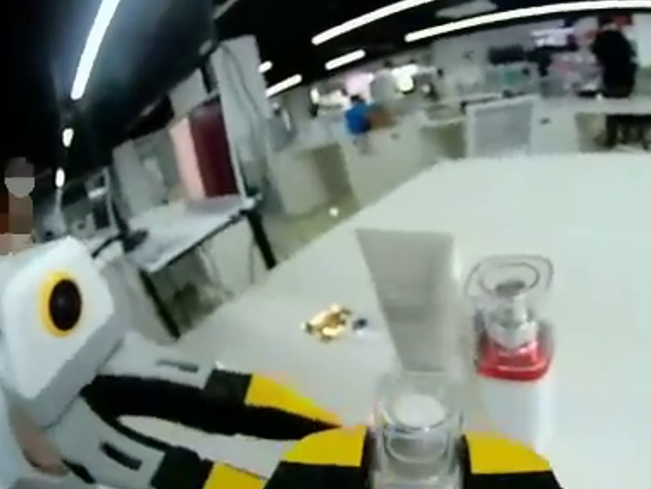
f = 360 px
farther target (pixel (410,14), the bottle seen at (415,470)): Pixel (410,14)
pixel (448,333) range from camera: 0.2 m
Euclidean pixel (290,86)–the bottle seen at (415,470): 5.2 m
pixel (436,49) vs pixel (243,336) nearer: Pixel (243,336)
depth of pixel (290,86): 4.8 m
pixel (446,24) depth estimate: 3.8 m
